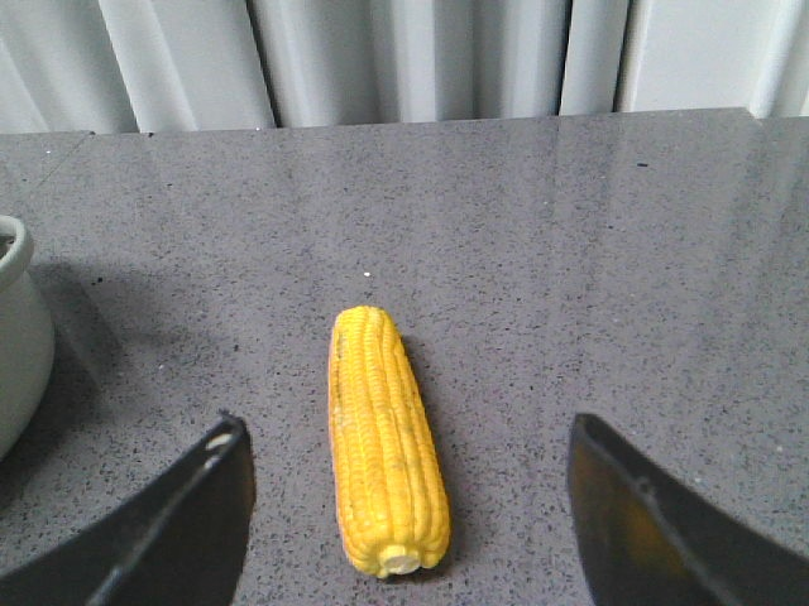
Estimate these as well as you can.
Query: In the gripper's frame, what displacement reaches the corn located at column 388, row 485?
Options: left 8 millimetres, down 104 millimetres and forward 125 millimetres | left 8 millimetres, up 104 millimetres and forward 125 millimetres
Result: left 8 millimetres, down 104 millimetres and forward 125 millimetres
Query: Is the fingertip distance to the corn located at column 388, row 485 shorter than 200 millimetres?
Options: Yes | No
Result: Yes
